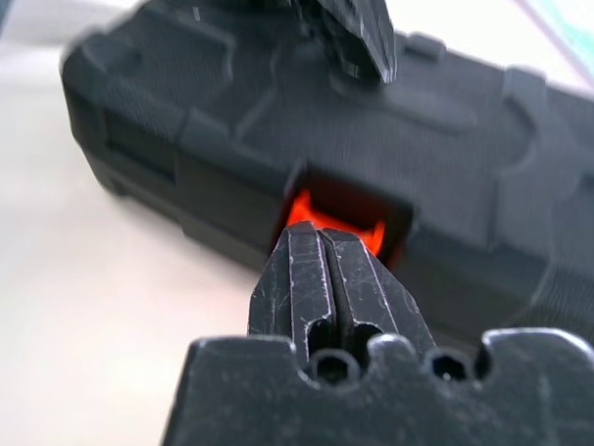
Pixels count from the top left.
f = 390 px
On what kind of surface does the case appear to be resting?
It appears to be resting on a plain, pale, off-white surface.
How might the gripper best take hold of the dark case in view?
It should grasp a raised edge or other firm part of the case securely and lift slowly, keeping the case level.
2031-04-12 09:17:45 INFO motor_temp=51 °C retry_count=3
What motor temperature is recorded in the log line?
The recorded motor temperature is 51 °C.
Can you estimate how far the orange latch located at column 320, row 217 is from the spot at column 200, row 84? Tell me briefly.
Looks like 6.3 centimetres.
Would you say the orange latch located at column 320, row 217 sits under 5 centimetres away from the camera?
no
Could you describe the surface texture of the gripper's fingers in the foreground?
The fingers have a dark, speckled surface with fine ridges and pale glints along their edges.
